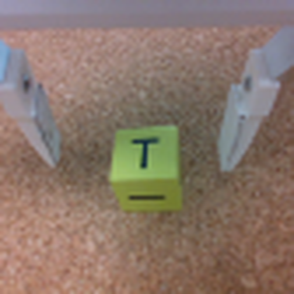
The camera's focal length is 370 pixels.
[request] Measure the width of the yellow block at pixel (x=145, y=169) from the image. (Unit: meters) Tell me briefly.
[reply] In reality, the yellow block at pixel (x=145, y=169) is 0.034 m wide.
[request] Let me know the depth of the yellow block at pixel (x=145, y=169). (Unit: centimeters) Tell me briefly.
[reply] Measured from the camera, the yellow block at pixel (x=145, y=169) is 18.8 cm away.
